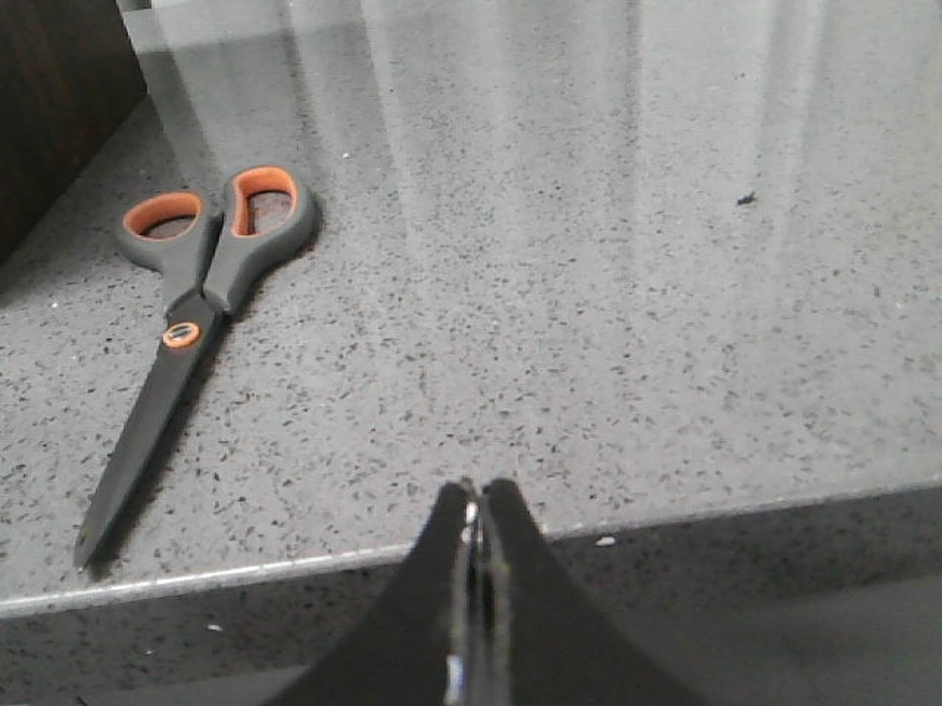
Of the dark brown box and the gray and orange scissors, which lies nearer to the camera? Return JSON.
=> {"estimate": "gray and orange scissors"}
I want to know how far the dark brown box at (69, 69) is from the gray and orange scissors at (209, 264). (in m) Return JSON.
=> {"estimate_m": 0.180}
